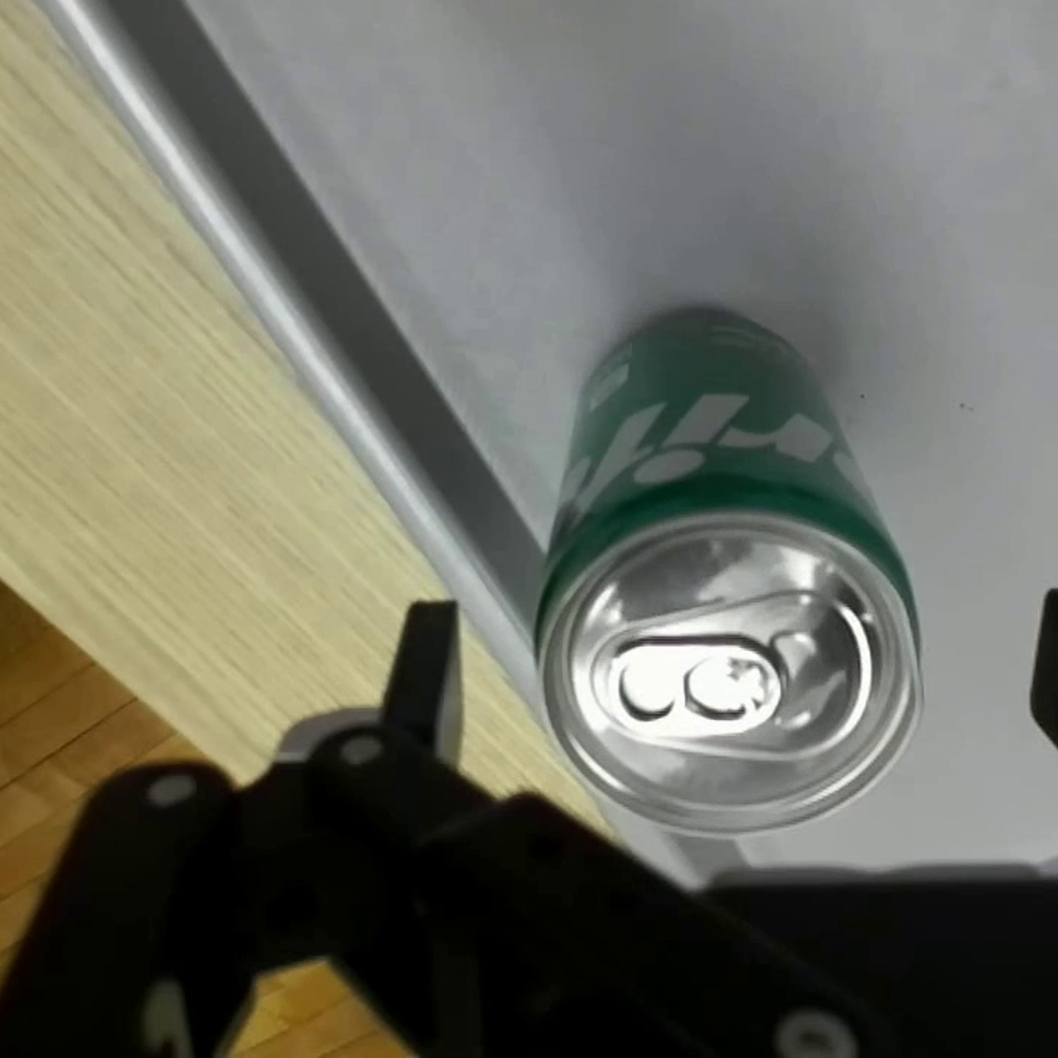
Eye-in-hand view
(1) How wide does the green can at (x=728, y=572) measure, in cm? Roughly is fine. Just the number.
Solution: 5
